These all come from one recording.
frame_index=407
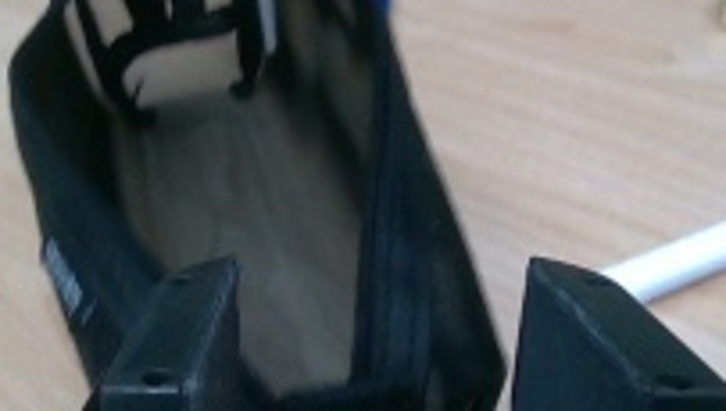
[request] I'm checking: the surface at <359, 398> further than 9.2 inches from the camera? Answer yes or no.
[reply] no
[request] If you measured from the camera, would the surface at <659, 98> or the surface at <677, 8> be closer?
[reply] the surface at <659, 98>
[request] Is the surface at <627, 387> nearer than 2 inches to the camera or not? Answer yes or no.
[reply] no
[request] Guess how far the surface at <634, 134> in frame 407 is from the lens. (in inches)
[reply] 10.9 inches
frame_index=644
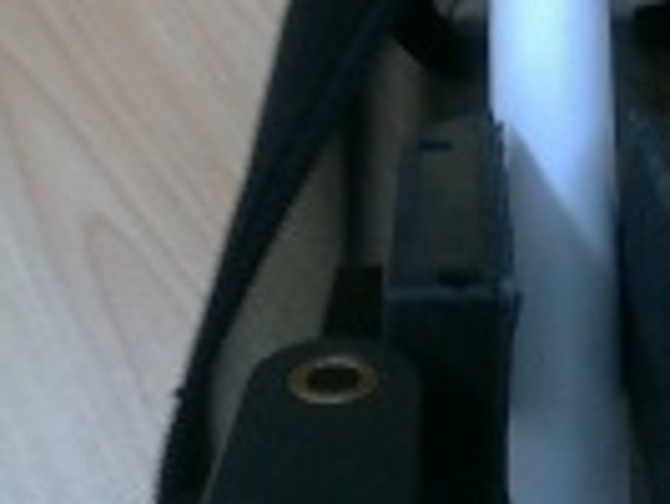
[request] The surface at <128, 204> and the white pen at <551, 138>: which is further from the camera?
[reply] the surface at <128, 204>
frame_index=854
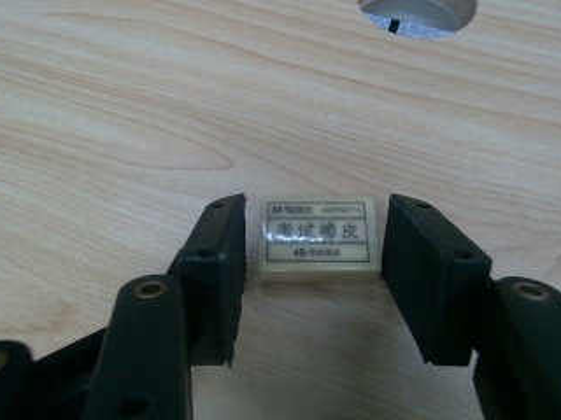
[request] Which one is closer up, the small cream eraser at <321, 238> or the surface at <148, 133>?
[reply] the small cream eraser at <321, 238>
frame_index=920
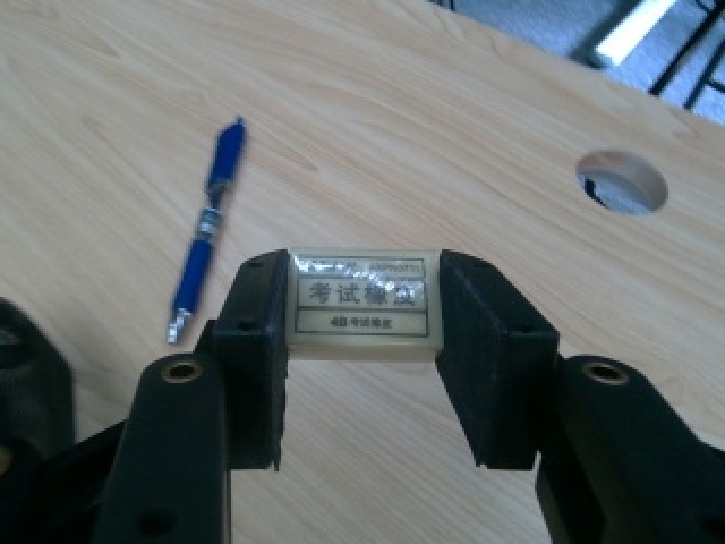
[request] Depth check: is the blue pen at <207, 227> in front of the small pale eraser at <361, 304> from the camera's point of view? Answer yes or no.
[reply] no
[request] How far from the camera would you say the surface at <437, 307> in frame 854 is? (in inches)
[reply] 2.8 inches
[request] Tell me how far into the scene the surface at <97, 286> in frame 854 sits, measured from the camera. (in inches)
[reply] 4.4 inches
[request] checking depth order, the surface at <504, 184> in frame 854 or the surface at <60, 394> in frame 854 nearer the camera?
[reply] the surface at <60, 394> in frame 854
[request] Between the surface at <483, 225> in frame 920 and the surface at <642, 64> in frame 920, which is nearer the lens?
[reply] the surface at <483, 225> in frame 920
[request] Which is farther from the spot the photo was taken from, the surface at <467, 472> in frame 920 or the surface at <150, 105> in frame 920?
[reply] the surface at <150, 105> in frame 920
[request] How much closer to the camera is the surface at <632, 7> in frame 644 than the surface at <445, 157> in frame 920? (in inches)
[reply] 3.4 inches
